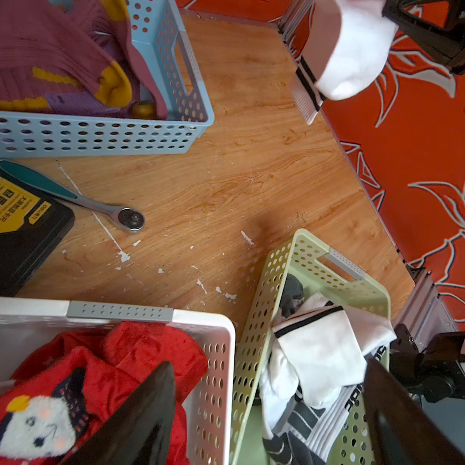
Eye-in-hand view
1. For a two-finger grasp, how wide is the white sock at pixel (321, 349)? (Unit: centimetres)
Approx. 7.4 centimetres
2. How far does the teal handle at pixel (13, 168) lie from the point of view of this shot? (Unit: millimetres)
Approx. 265 millimetres
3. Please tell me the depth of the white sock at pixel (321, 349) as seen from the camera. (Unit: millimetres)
Approx. 279 millimetres
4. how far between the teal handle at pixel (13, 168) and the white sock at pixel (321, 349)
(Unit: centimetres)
Approx. 36.3 centimetres
